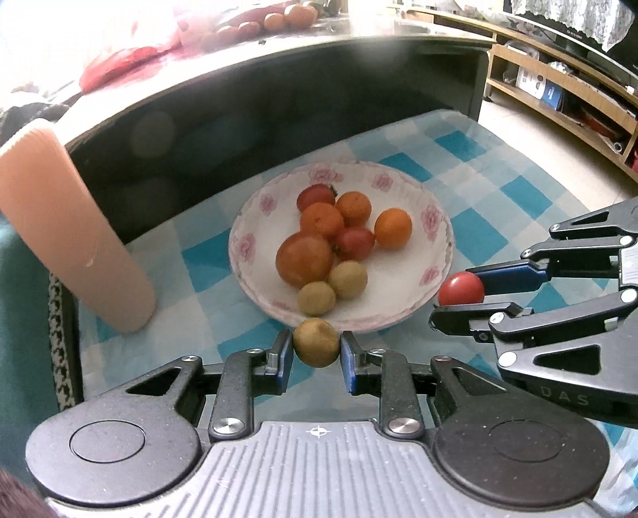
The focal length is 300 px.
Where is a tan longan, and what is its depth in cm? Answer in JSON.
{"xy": [316, 342], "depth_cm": 13.6}
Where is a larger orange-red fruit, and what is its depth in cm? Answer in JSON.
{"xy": [304, 260], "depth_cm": 20.0}
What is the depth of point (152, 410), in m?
0.06
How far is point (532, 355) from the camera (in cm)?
8.5
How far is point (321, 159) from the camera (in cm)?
32.0
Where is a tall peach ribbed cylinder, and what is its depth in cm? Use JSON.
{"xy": [75, 235], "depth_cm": 13.6}
